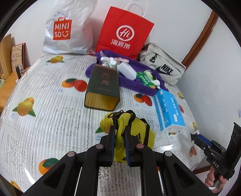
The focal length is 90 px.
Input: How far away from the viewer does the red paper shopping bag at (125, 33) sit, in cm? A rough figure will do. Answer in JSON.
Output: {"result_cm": 34}
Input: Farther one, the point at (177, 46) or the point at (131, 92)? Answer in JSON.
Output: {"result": "point at (177, 46)"}
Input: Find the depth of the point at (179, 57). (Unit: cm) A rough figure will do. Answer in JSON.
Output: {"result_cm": 60}
